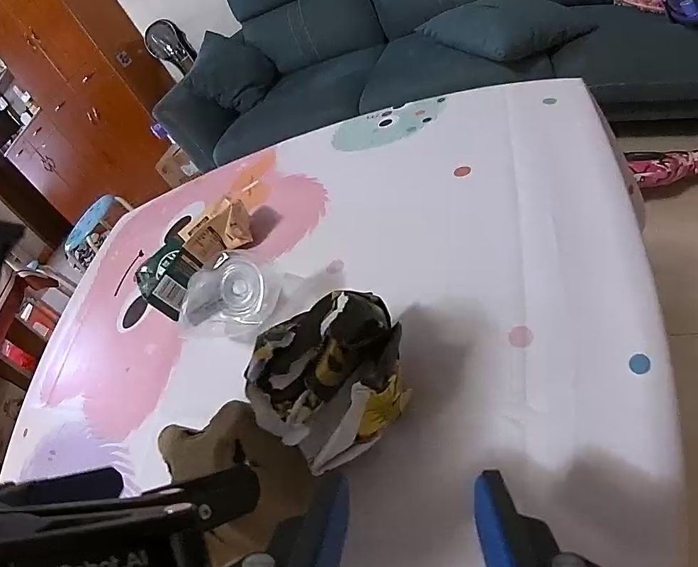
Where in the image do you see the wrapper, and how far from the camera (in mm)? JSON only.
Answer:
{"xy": [331, 369], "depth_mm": 174}

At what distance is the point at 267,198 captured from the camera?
1.318ft

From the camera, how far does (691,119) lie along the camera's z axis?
3.326 feet

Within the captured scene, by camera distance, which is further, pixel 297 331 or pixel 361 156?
pixel 361 156

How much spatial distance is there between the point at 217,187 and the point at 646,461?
0.483 m

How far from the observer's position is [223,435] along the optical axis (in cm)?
18.2

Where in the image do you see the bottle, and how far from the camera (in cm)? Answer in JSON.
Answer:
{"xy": [232, 296], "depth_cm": 24.1}

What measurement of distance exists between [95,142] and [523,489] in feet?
9.265

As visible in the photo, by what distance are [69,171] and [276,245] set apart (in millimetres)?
2916

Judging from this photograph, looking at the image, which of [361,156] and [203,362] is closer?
[203,362]

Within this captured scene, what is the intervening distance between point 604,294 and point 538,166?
11.9 centimetres

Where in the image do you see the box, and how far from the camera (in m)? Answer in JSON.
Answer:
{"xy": [220, 228], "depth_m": 0.341}

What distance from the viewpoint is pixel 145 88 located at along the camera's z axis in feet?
6.659

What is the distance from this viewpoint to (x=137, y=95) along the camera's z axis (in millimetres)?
1984

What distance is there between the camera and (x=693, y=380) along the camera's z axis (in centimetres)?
65.3

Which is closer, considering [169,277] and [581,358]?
[581,358]

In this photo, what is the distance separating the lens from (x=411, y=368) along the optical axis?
212 millimetres

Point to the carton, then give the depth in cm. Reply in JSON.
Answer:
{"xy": [165, 277], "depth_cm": 32.3}

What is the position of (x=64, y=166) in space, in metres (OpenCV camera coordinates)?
(-1.924, -0.880, 2.409)

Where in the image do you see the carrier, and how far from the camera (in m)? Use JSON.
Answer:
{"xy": [224, 447], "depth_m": 0.179}

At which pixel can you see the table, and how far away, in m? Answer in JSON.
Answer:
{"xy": [550, 234], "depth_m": 0.229}

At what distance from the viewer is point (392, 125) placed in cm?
39.2

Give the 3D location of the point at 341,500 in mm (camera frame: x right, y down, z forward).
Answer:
(-3, 57, 104)
